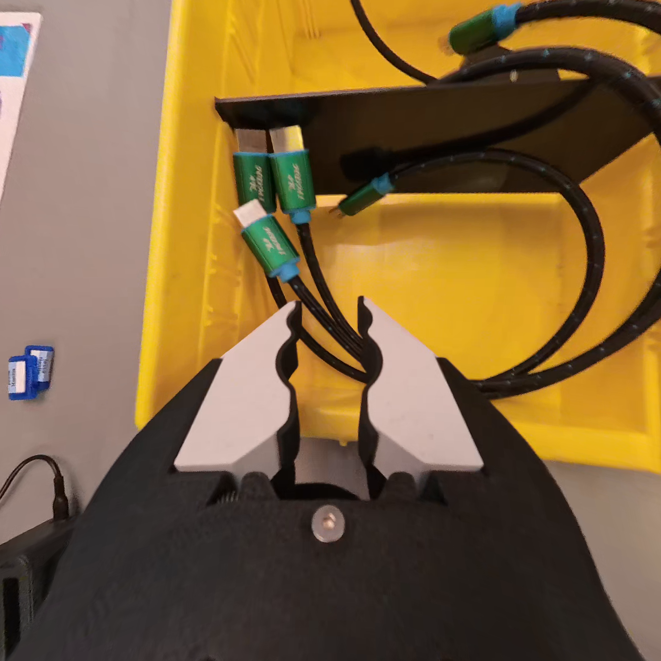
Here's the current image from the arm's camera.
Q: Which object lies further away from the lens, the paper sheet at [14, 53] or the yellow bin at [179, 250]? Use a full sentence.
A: Ranking the paper sheet at [14, 53] and the yellow bin at [179, 250] by depth, the farther comes out as the paper sheet.
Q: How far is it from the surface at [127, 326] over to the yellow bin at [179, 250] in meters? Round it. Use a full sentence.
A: In the real scene, the surface at [127, 326] and the yellow bin at [179, 250] are separated by 0.16m, point to point.
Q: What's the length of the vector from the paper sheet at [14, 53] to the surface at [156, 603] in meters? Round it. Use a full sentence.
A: The actual distance between the paper sheet at [14, 53] and the surface at [156, 603] is close to 0.46m.
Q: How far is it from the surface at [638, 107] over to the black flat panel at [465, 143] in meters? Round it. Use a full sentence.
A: A string stretched from the surface at [638, 107] to the black flat panel at [465, 143] would measure 0.06m.
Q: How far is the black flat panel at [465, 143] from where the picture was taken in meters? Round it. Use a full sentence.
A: The camera's distance to the black flat panel at [465, 143] comes out to 0.14m.
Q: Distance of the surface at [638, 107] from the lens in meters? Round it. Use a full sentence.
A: The camera is separated from the surface at [638, 107] by 0.10m.
